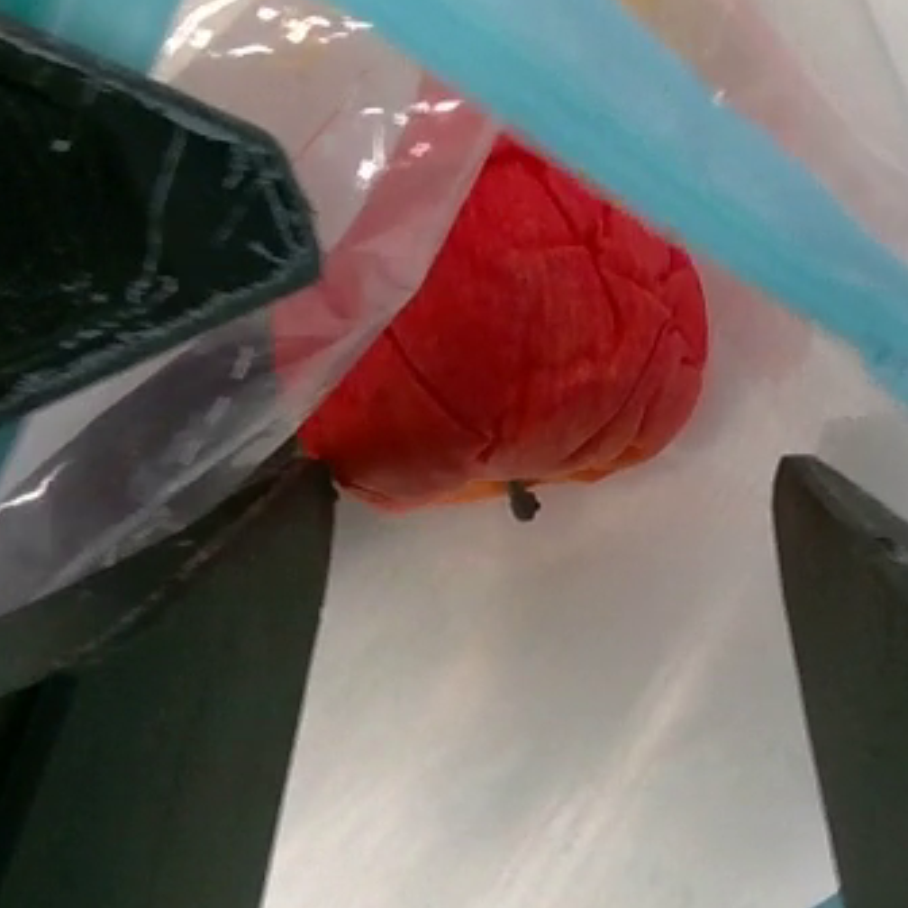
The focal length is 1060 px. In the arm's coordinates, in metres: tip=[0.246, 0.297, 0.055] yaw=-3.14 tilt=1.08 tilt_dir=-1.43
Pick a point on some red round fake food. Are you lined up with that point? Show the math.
Red round fake food: at (552, 341)
Spot straight below the gripper: (551, 482)
Error right in the picture ~ 0.003 m
Error up in the picture ~ 0.018 m
Picture right, in the arm's axes = (cos(yaw), sin(yaw)) = (cos(-3.14), sin(-3.14)) = (-1.000, -0.002)
Picture up, in the arm's axes = (-sin(yaw), cos(yaw)) = (0.002, -1.000)
Move = error right * picture right + error up * picture up = 0.003 * (-1.000, -0.002) + 0.018 * (0.002, -1.000) = (-0.003, -0.018) m
New position = tip + move = (0.246, 0.297) + (-0.003, -0.018) = (0.243, 0.279) m
Distance to move = sqrt((-0.003)**2 + (-0.018)**2) = 0.018 m
Lined up (within 0.02 m)? 0.018 < 0.02, so yes
